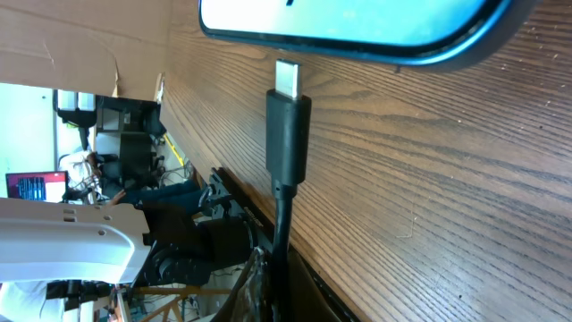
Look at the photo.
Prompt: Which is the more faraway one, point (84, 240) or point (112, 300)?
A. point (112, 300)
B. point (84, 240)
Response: A

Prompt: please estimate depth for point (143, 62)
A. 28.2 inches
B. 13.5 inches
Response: A

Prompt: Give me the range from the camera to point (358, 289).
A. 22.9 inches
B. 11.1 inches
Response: B

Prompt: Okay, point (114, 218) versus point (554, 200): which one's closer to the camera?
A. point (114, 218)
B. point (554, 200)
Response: B

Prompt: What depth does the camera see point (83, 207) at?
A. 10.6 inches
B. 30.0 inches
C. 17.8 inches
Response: A

